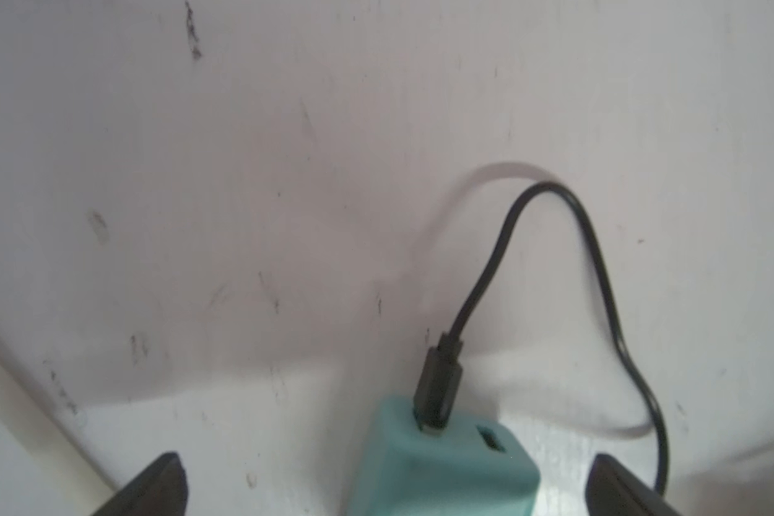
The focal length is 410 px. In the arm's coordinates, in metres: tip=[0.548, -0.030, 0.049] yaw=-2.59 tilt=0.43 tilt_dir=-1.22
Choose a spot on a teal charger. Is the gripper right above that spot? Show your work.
Teal charger: pixel (437, 499)
Where the gripper would land: (345, 399)
Gap right in the image ≈ 0.020 m
Gap up in the image ≈ -0.011 m
Image right, in the arm's axes = (cos(yaw), sin(yaw)) = (cos(-2.59), sin(-2.59)) = (-0.852, -0.524)
Image up, in the arm's axes = (-sin(yaw), cos(yaw)) = (0.524, -0.852)
Move = gap right × image right + gap up × image up = 0.020 × (-0.852, -0.524) + (-0.011) × (0.524, -0.852) = (-0.023, -0.001) m
Target = tip + move = (0.548, -0.030) + (-0.023, -0.001) = (0.525, -0.031) m
Distance to move = √((-0.023)² + (-0.001)²) = 0.023 m
Lined up (within 0.02 m)? 0.023 ≥ 0.02, so no
